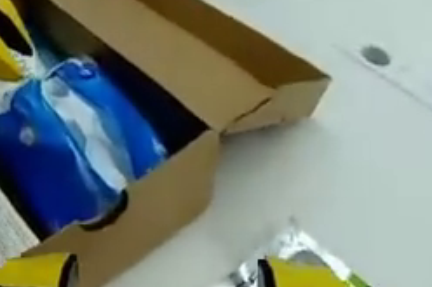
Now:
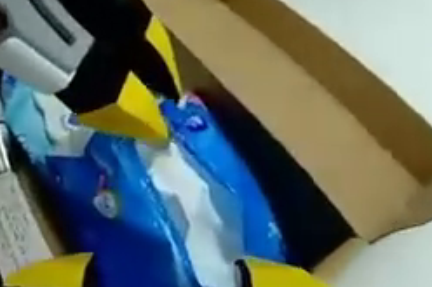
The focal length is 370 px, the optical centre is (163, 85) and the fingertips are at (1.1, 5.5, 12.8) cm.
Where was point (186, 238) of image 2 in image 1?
[85, 148]
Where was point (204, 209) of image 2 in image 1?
[96, 131]
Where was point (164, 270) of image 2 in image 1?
[71, 173]
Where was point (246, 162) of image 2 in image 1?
[128, 97]
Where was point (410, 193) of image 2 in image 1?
[263, 98]
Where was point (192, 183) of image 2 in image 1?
[86, 112]
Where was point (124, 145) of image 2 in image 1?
[34, 93]
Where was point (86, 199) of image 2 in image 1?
[13, 137]
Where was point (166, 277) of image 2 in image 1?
[73, 177]
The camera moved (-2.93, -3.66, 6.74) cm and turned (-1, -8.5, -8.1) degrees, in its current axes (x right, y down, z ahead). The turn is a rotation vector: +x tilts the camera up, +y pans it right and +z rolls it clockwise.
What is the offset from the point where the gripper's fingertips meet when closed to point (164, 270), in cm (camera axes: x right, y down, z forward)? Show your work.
Same point in image 1: (71, 173)
Lens distortion: too large to triangulate
Depth by eye ≈ 14.4 cm
Right of the camera ≈ 0.0 cm
Down from the camera ≈ 7.9 cm
Offset = (right, down, depth) − fingertips = (0.0, 7.9, 14.4) − (1.1, 5.5, 12.8) = (-1.1, 2.4, 1.6) cm
Would closing now pinch that exact spot? no
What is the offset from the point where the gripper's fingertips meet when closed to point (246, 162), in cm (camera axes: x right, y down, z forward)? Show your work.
Same point in image 1: (128, 97)
Lens distortion: small
With the camera's turn undone = (128, 97) rotated by (1, 8.5, 8.1) degrees = (182, 89)
Parallax in y = 89 − 162 = -73 px
Pixels from centre = 89 − 85 = 4 px
Depth = (focal length × move down − pixels from centre × move ahead) ÷ parallax = (370 × (-3.66) − 4 × 6.74) ÷ (-73) = (-1354.2 − 26.96) ÷ (-73) = -1381.16 ÷ (-73) = 18.9 cm
Right of the camera ≈ 4.4 cm
Down from the camera ≈ 4.1 cm
Offset = (right, down, depth) − fingertips = (4.4, 4.1, 18.9) − (1.1, 5.5, 12.8) = (3.3, -1.4, 6.1) cm
Would closing now pinch that exact spot? no
